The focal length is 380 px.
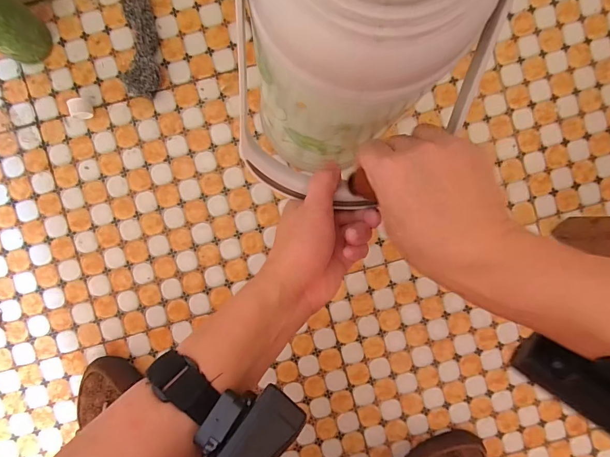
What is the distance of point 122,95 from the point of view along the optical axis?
48.4cm

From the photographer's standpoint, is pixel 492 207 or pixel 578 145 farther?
pixel 578 145

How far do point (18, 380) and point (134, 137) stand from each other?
14.14 inches

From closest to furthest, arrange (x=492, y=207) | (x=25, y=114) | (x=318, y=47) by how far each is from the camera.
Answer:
(x=318, y=47), (x=492, y=207), (x=25, y=114)

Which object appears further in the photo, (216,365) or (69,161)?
(69,161)

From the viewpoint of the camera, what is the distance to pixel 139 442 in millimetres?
198

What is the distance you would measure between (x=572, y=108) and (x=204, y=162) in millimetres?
490

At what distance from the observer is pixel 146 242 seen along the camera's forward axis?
48.8 cm

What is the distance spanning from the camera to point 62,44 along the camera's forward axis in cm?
47.7

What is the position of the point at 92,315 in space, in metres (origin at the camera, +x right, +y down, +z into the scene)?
(-0.284, 0.117, 0.485)

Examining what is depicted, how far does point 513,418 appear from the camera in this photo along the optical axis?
0.525 metres

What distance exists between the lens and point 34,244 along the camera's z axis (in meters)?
0.475

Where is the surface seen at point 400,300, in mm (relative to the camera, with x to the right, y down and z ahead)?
(128, 98, 513)

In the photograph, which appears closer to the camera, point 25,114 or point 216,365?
point 216,365

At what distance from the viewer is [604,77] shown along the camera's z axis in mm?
519

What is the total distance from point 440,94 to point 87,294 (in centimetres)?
53.8

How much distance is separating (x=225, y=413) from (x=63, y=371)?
0.398m

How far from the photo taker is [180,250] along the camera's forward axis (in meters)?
0.492

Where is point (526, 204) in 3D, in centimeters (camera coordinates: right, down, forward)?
(29.2, -3.0, 51.7)

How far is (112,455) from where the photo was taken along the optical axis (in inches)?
7.53

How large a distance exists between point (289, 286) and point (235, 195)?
258 mm

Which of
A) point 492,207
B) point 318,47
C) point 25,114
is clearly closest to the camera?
point 318,47

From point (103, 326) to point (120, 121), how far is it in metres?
0.271
